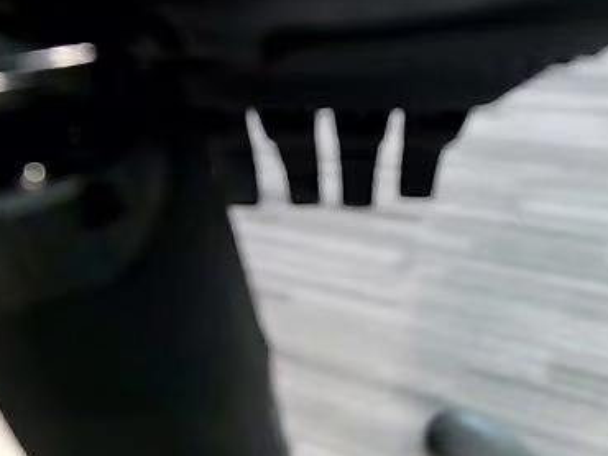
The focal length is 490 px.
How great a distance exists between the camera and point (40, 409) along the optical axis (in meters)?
0.078

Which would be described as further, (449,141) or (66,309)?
(449,141)

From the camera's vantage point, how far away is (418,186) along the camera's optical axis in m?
0.130

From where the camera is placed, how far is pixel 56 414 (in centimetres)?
7.8

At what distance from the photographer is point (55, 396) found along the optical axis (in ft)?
0.249

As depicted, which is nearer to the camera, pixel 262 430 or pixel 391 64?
pixel 391 64

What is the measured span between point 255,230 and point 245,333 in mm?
625

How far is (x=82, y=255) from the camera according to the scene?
0.213 feet

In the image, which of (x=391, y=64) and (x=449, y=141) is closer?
(x=391, y=64)

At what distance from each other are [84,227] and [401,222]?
572mm

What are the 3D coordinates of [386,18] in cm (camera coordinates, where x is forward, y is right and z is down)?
(5.2, 0.9, -2.3)

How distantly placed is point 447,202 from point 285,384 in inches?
12.03

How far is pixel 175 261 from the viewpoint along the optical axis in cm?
7.0

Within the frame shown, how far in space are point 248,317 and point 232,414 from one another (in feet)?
0.051

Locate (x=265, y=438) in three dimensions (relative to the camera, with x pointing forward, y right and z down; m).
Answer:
(0.088, -0.007, 0.037)

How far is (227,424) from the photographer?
3.20 inches

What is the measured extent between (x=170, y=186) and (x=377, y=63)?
1.27 inches

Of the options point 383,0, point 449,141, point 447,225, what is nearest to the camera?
point 383,0

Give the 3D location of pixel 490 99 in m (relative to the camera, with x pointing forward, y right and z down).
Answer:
(0.068, 0.027, -0.019)

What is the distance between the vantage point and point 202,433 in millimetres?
80

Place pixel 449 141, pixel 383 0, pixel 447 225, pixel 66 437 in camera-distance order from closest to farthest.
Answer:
1. pixel 383 0
2. pixel 66 437
3. pixel 449 141
4. pixel 447 225

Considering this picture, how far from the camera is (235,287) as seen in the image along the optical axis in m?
0.079

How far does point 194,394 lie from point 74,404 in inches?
0.67
